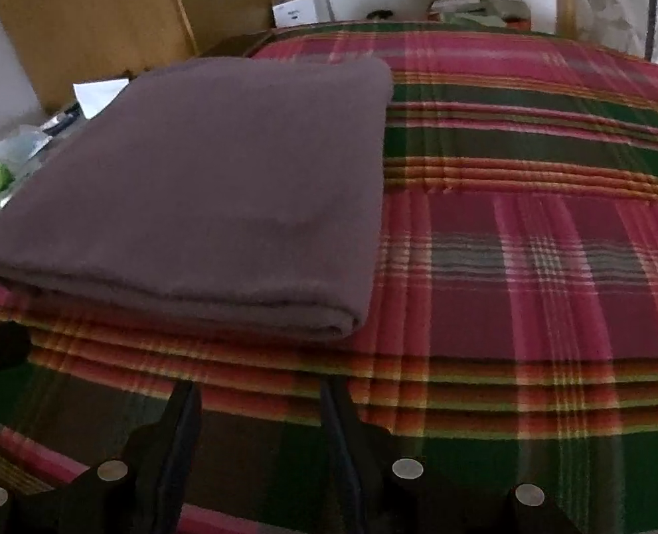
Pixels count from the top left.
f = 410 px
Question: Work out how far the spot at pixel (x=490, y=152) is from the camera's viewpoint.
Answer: Estimated at 0.226 meters.

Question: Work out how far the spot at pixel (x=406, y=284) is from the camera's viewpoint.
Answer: Estimated at 0.169 meters.

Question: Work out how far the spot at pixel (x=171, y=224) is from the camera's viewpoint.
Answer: Estimated at 0.159 meters.

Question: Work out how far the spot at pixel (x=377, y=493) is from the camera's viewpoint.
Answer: Estimated at 0.074 meters.

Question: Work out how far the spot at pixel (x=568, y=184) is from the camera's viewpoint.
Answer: Estimated at 0.200 meters.

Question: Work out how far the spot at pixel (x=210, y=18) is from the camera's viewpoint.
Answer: Estimated at 0.932 meters.

